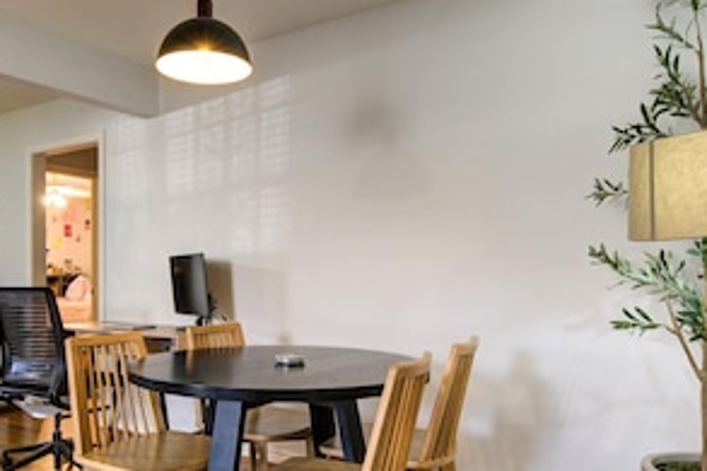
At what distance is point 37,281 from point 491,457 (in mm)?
3722

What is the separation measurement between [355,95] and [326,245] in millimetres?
811

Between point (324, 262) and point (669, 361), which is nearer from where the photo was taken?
point (669, 361)

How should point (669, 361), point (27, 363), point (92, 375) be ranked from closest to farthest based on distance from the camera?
point (92, 375) < point (669, 361) < point (27, 363)

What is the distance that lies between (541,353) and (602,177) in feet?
2.61

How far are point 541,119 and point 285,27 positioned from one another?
4.93 feet

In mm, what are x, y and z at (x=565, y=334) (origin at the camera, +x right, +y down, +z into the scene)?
(894, 445, 2896)

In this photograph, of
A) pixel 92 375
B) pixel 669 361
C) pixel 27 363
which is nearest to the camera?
pixel 92 375

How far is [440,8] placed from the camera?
3.25 meters

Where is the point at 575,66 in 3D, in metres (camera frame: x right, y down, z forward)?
(0.92, -0.71, 2.96)

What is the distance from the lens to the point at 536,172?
118 inches

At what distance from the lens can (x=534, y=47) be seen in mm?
3039

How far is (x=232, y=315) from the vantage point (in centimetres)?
377

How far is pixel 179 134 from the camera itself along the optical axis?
4.10 m

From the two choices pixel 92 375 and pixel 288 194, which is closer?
pixel 92 375

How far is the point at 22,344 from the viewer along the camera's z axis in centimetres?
329

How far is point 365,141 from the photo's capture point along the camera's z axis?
3.40 meters

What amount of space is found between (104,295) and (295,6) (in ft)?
8.11

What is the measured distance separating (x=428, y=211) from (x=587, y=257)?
74cm

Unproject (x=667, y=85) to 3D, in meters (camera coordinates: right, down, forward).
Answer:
(1.12, -0.54, 2.59)

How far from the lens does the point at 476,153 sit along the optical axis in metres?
3.12

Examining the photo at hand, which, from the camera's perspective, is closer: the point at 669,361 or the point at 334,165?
the point at 669,361

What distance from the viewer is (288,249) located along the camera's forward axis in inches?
142
